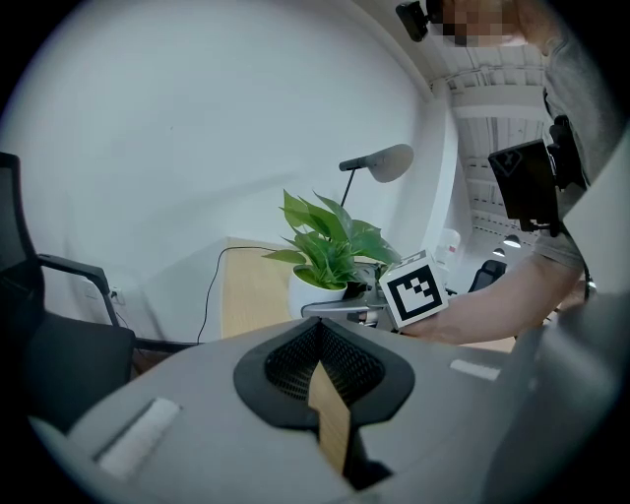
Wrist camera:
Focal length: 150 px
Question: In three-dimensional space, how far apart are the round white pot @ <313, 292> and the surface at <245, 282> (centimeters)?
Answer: 19.0

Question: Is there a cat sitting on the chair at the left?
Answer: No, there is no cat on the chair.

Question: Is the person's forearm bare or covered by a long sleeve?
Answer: The forearm is bare.

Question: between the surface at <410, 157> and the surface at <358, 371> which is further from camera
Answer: surface at <410, 157>

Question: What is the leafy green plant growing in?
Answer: The leafy plant is growing in a white pot.

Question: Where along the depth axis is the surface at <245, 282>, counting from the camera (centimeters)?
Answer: 31.1

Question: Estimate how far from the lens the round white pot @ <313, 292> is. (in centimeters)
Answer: 20.2

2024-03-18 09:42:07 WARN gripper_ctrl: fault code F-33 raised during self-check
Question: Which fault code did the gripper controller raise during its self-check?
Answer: The gripper controller raised fault code F-33.

